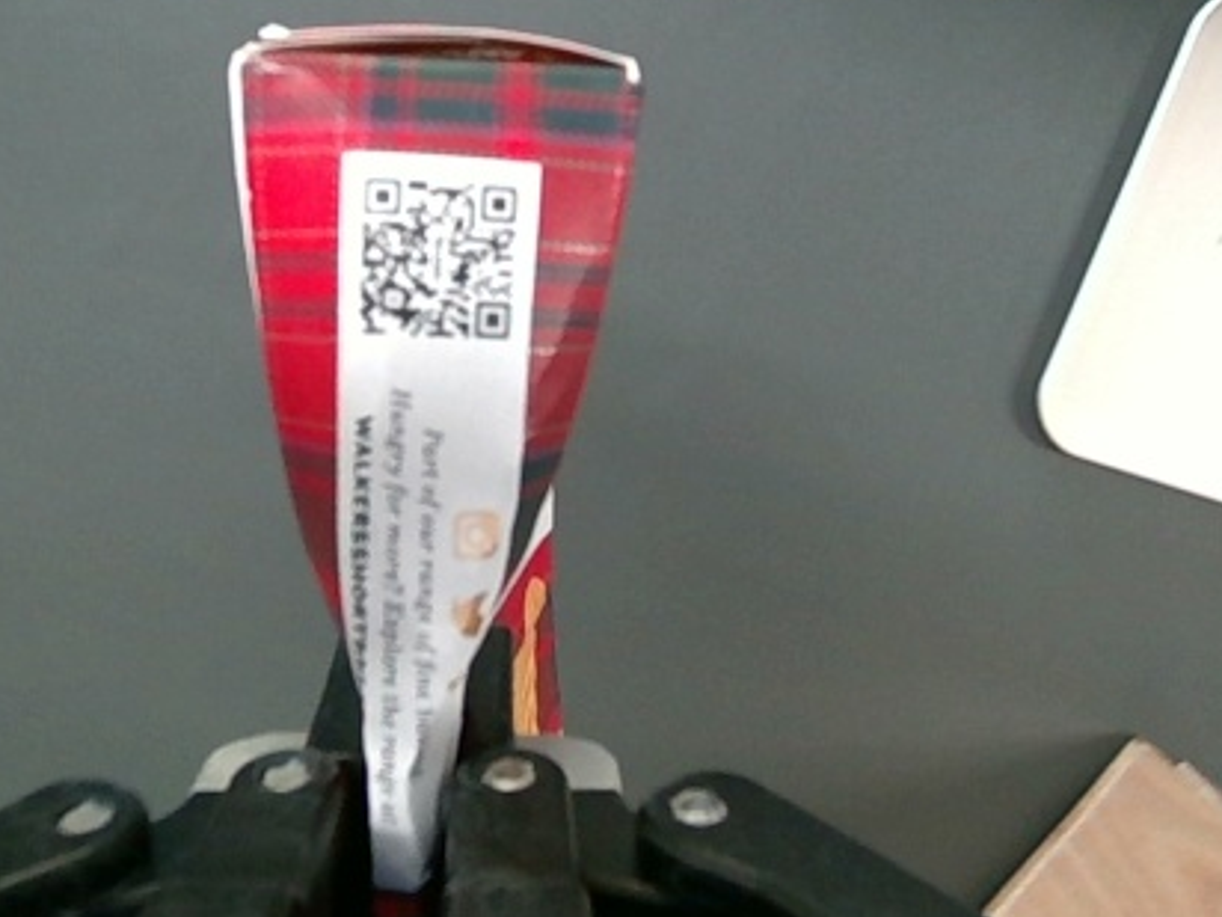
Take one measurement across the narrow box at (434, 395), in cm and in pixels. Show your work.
True size ≈ 8.6 cm
Edge pixels: (434, 28), (434, 844)
Apparent size = 844 − 28 = 816 px
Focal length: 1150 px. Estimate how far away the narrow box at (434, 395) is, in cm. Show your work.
Depth = focal length × true size / apparent size = 1150 × 8.6 / 816 = 12.1 cm
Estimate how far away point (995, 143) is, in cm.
60.7
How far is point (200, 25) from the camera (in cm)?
58.0
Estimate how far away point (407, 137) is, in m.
0.116
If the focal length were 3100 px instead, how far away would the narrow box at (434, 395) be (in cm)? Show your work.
Depth = focal length × true size / apparent size = 3100 × 8.6 / 816 = 32.7 cm
